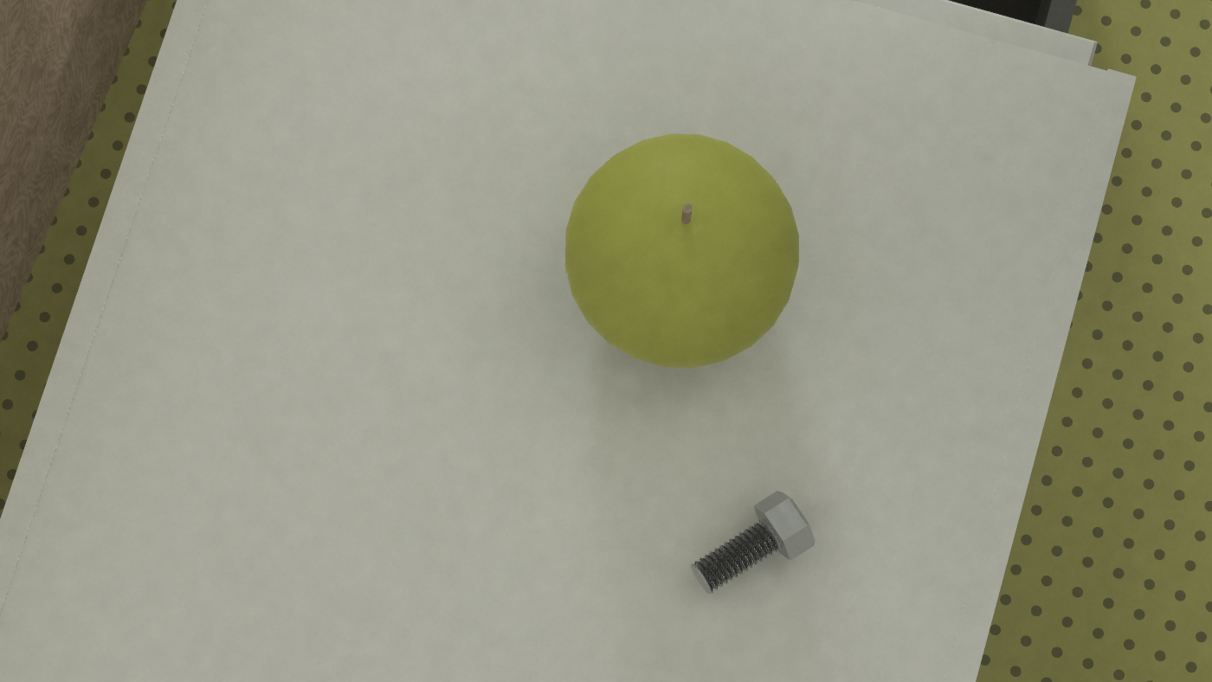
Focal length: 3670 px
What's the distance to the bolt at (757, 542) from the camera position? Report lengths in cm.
98.5 cm.

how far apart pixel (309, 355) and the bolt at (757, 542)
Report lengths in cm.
13.4 cm.

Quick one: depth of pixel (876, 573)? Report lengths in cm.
99.6 cm.

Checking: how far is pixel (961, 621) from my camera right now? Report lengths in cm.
99.2 cm.

